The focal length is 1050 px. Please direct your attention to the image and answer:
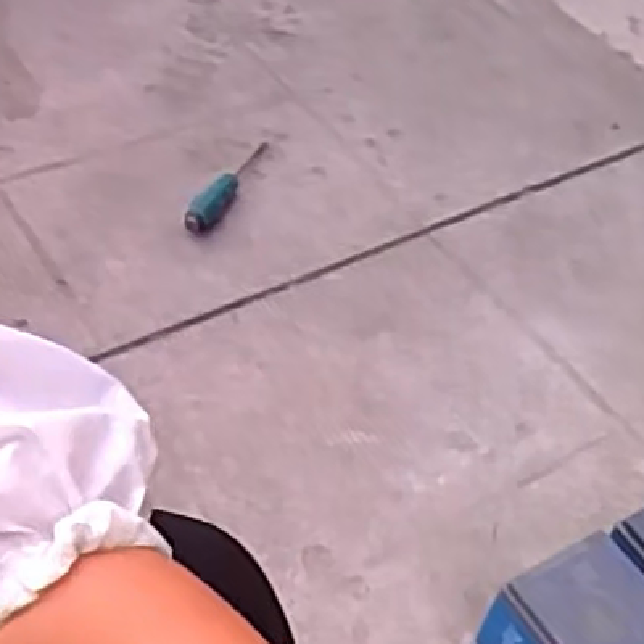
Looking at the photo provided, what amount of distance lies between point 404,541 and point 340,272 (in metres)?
0.317

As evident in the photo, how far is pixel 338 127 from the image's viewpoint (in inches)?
49.56

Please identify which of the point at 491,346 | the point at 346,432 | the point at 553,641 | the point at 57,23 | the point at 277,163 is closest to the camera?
the point at 553,641

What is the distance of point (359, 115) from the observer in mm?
1261

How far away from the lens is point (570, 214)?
1.215m

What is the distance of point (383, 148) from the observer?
1248 mm

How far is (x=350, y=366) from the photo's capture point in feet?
3.292

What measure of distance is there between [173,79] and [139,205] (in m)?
0.252

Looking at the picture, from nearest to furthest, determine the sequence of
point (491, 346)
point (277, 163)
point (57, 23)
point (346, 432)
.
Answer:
1. point (346, 432)
2. point (491, 346)
3. point (277, 163)
4. point (57, 23)

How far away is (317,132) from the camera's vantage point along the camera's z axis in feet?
4.045

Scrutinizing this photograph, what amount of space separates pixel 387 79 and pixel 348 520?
68.3cm

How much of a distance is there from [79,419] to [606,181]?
3.500 ft

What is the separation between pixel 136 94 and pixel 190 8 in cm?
27.2

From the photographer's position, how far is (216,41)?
1341 mm

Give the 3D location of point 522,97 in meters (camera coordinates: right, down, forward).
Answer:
(0.253, -0.287, 1.353)

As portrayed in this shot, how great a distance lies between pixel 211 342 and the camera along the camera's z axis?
101.1cm

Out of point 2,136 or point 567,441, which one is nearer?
point 567,441

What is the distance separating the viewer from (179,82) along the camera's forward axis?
4.229 feet

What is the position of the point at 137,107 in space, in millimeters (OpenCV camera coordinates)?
(-219, -255, 1228)

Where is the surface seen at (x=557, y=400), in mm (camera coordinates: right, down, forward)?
(223, 74, 1020)

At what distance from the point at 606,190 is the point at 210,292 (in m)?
0.507

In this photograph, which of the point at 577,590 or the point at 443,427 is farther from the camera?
the point at 443,427

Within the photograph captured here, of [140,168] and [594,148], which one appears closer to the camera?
[140,168]
